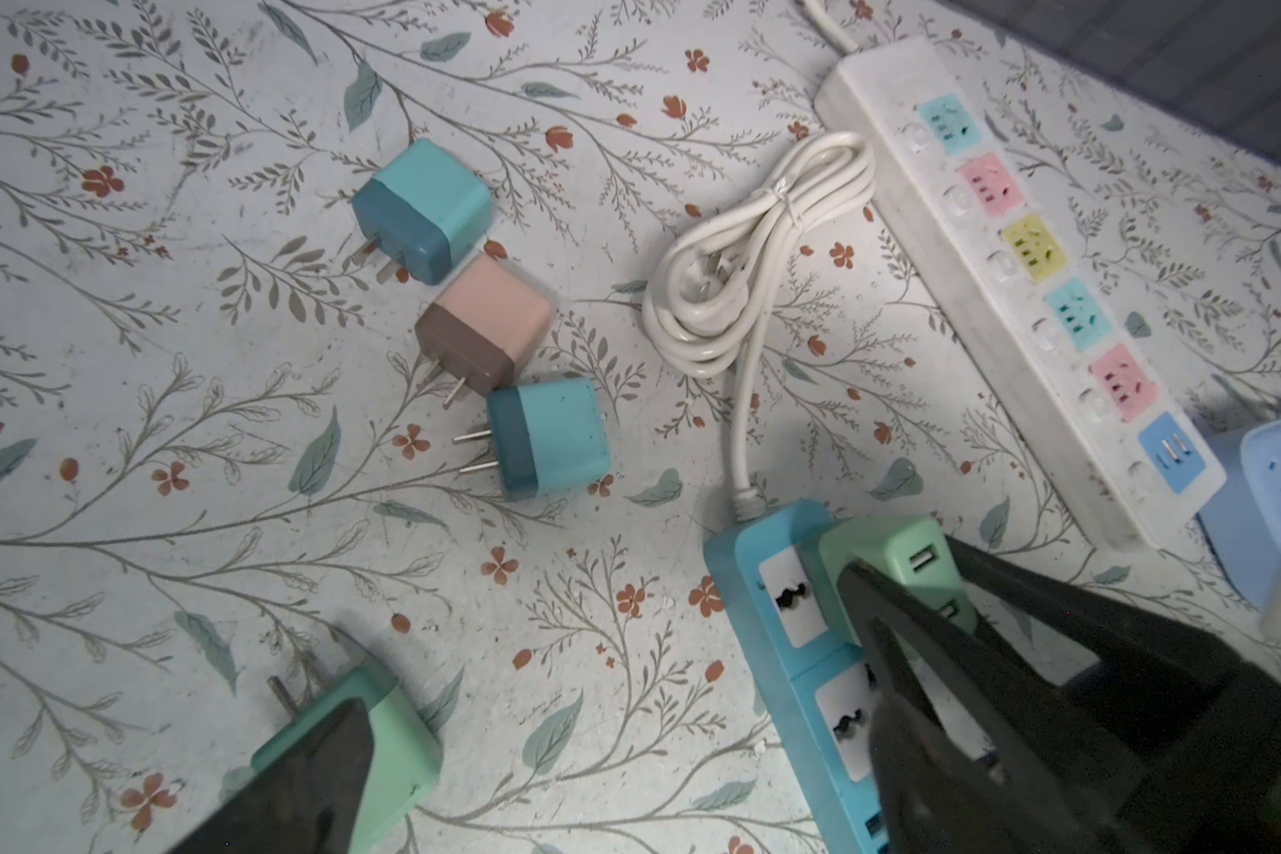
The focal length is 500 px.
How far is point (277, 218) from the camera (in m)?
0.227
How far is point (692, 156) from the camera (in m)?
0.288
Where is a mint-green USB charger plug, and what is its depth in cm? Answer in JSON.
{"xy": [899, 546], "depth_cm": 16.3}
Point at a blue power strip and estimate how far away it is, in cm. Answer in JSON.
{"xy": [790, 671], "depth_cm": 19.7}
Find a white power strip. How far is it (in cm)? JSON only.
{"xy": [1128, 462], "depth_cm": 26.3}
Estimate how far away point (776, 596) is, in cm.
20.2
